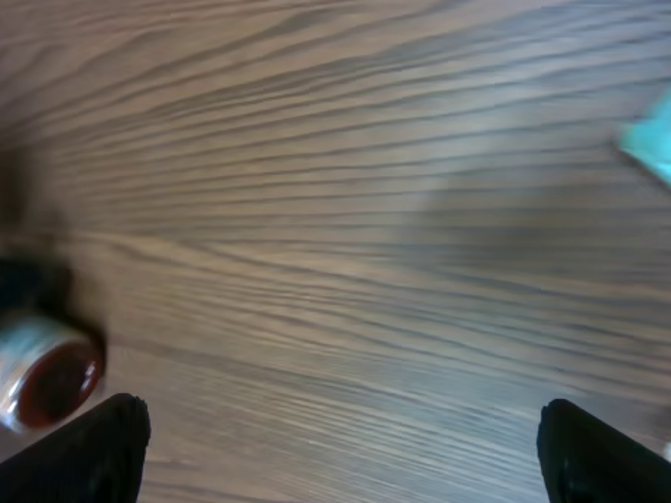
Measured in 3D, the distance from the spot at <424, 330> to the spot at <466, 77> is 120 millimetres.
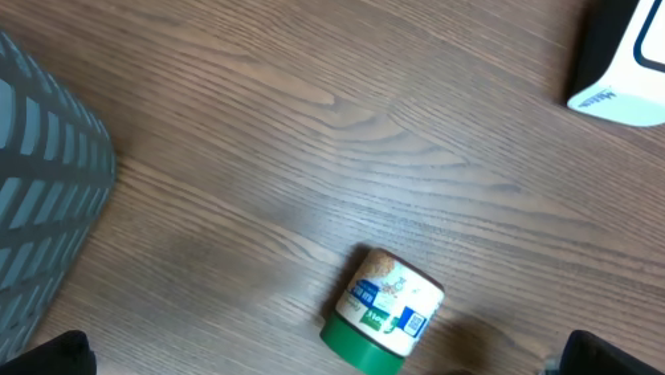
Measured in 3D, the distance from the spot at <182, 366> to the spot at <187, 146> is 185 millimetres.
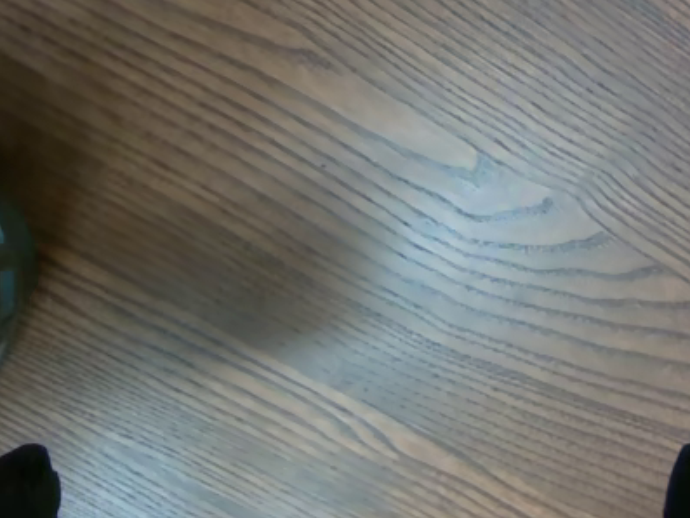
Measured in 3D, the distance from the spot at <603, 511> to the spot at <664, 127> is 185 millimetres.
